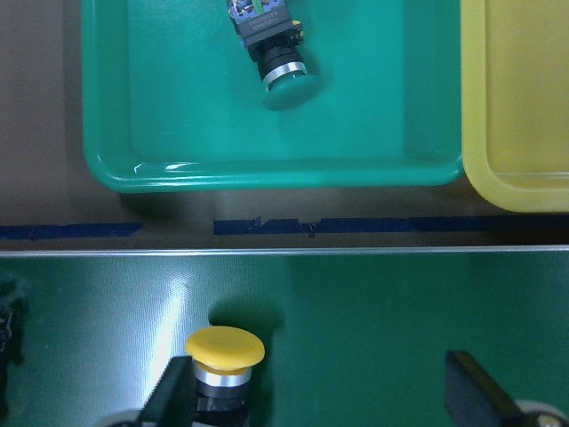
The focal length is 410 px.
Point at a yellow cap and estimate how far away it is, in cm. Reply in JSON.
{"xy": [220, 347], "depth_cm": 20.1}
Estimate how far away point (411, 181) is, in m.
0.252
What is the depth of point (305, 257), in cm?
21.3
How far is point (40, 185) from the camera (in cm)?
29.6
